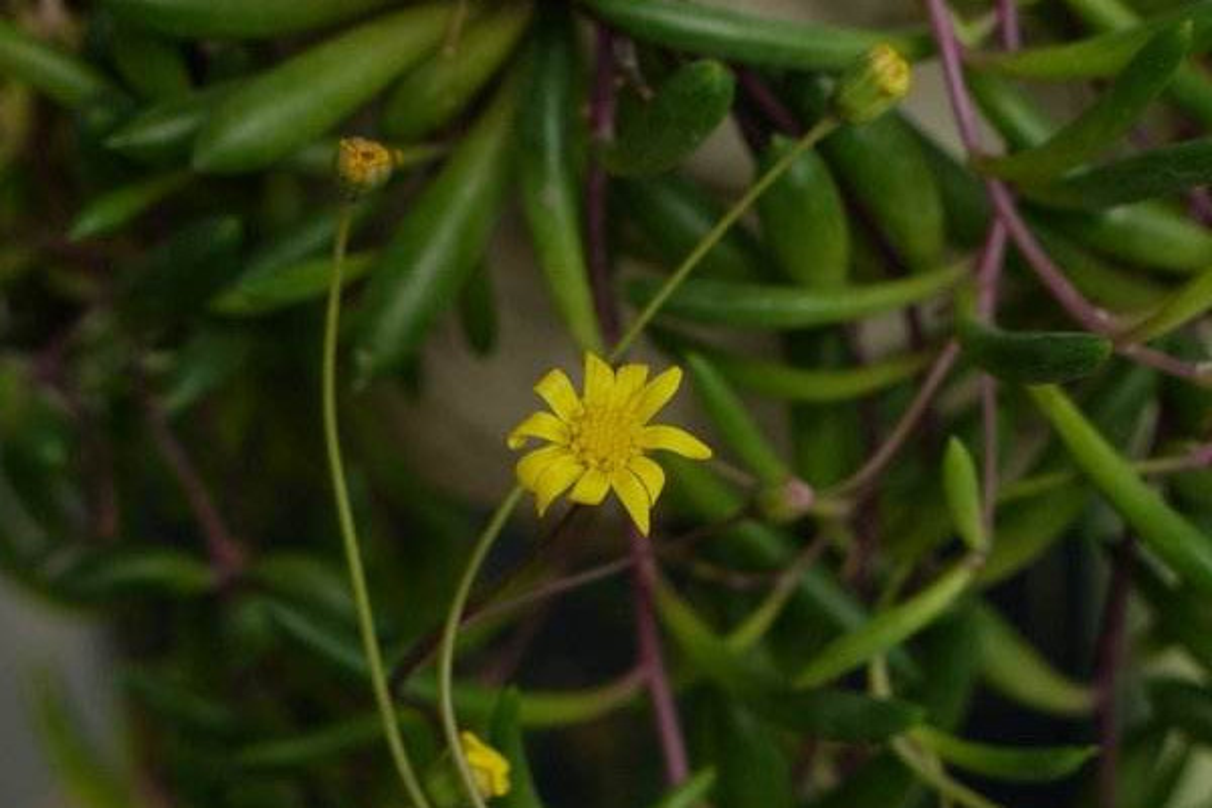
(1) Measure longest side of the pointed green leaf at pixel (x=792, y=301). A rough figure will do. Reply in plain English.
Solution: The estimate for the length of the pointed green leaf at pixel (x=792, y=301) is 1 inch.
